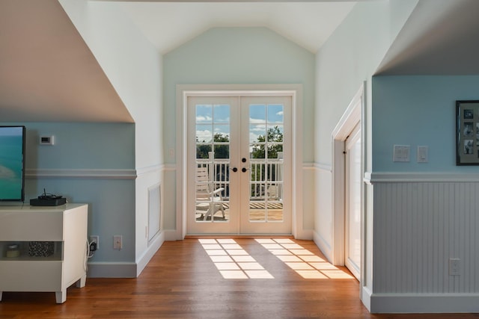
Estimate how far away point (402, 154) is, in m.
2.299
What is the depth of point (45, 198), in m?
2.598
